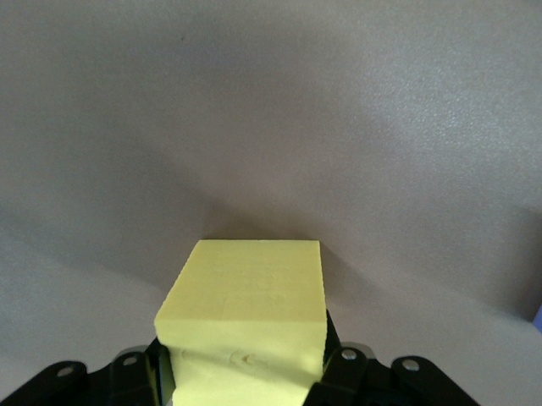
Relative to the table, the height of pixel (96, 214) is 0.0 cm.
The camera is 14.9 cm above the table.
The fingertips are 1.9 cm off the table.
